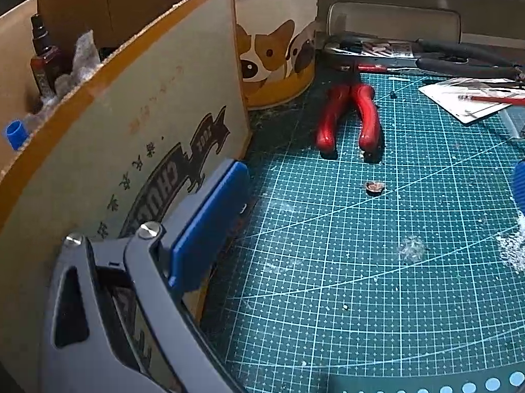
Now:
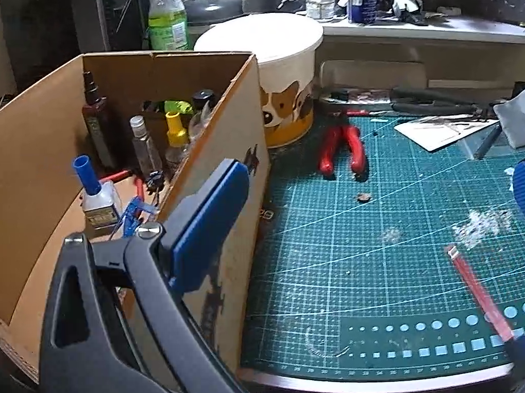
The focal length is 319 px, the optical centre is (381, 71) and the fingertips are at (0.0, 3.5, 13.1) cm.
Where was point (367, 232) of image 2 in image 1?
[377, 242]
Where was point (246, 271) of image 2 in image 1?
[203, 295]
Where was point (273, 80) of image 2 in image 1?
[257, 17]
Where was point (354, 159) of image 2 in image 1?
[365, 130]
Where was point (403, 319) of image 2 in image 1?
[422, 381]
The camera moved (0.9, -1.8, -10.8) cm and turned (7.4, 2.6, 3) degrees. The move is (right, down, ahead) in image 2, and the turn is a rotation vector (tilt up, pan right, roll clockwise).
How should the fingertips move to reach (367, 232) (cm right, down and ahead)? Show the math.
Match in image 1: (377, 242)
Lens distortion: large, but it has little effect on this depth
With the camera's turn undone = (377, 242) rotated by (-7.4, -2.6, -3) degrees = (372, 300)
Disparity in y = 300 - 232 = 68 px
Pixels from centre = 300 - 71 = 229 px
Depth = (focal length * move down - pixels from centre * move ahead) / disparity = (319 * (-1.8) - 229 * (-10.8)) / 68 = (-574.2 - (-2473.2)) / 68 = 1899 / 68 = 27.9 cm
Right of the camera: about -1.3 cm
Down from the camera: about 15.5 cm
From the fingertips = (right, down, depth) - fingertips = (-1.3, 15.5, 27.9) - (0.0, 3.5, 13.1) = (-1.3, 12.0, 14.8) cm
Would closing now pinch that exact spot? no
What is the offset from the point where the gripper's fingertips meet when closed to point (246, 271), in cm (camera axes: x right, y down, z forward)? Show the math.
Match in image 1: (203, 295)
Lens distortion: too large to triangulate
Depth by eye: about 21.2 cm
Right of the camera: about -11.4 cm
Down from the camera: about 17.0 cm
From the fingertips = (right, down, depth) - fingertips = (-11.4, 17.0, 21.2) - (0.0, 3.5, 13.1) = (-11.4, 13.5, 8.1) cm
Would closing now pinch that exact spot? no
